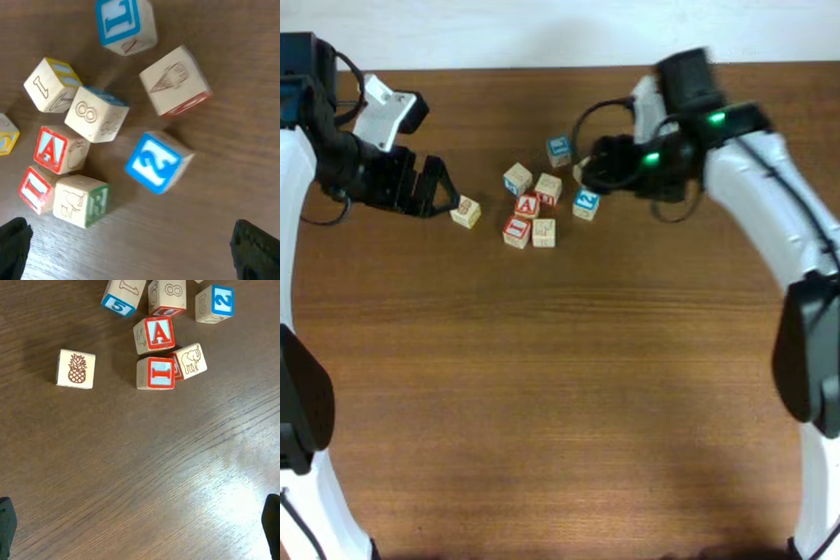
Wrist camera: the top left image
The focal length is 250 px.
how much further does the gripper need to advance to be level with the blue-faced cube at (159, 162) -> 7 cm.
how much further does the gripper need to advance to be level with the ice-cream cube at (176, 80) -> 8 cm.
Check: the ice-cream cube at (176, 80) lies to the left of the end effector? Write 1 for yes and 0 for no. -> 0
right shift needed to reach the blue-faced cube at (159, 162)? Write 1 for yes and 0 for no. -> 1
